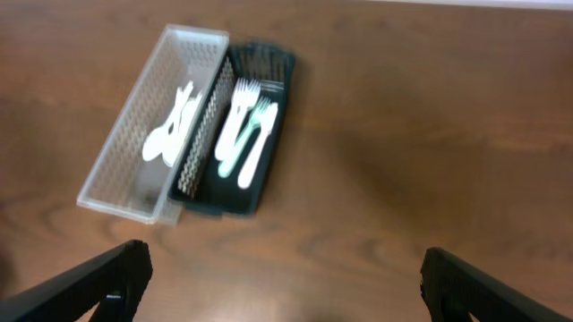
the white handle near <249, 166> sideways distance from gripper: 6.2 cm left.
end effector to the white handle near <249, 166> axial: 37.4 cm.
